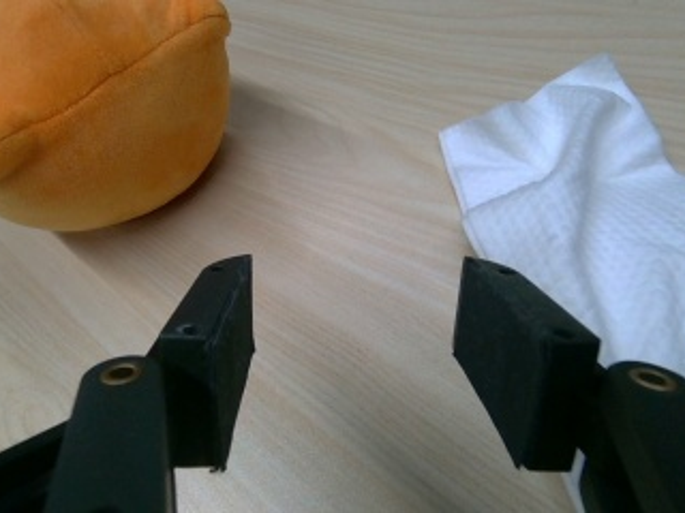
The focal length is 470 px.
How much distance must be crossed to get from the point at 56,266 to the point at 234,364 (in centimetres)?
17.3

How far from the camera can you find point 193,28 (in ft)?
0.55

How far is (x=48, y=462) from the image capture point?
0.06 m

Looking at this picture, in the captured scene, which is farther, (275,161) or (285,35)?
(285,35)

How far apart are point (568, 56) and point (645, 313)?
14.4 cm

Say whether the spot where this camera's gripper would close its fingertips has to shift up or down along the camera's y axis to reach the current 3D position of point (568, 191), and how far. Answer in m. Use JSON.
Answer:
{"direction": "up", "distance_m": 0.028}

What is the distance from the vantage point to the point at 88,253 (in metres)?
0.21

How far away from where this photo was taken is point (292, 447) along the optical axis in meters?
0.14

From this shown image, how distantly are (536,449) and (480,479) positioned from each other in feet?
0.20

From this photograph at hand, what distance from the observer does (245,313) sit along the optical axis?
92 mm

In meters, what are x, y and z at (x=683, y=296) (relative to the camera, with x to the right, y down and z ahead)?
(0.095, 0.011, 0.136)

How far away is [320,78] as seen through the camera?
10.09 inches

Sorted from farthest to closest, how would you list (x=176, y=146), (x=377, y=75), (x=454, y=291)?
(x=377, y=75) > (x=176, y=146) > (x=454, y=291)

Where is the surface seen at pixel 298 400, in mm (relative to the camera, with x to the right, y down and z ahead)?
(-14, 47, 150)

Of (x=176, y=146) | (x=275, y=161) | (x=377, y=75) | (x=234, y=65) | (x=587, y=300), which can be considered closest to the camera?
(x=587, y=300)

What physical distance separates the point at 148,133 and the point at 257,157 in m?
0.06

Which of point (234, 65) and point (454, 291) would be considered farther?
point (234, 65)

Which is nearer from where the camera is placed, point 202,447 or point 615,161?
point 202,447

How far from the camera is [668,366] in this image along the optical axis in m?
0.13

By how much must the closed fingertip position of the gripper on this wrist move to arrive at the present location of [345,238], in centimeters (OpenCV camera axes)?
(0.0, -1.4, 7.3)

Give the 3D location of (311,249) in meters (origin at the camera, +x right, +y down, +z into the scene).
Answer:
(-0.013, -0.003, 0.186)

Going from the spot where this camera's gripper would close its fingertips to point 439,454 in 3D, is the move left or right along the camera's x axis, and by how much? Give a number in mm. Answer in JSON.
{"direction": "right", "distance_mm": 26}

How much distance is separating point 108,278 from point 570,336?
187 millimetres

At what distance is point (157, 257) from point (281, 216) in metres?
0.06

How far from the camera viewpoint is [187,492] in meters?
0.14

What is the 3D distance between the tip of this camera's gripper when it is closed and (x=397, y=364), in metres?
0.05

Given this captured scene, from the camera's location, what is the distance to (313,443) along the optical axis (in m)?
0.14
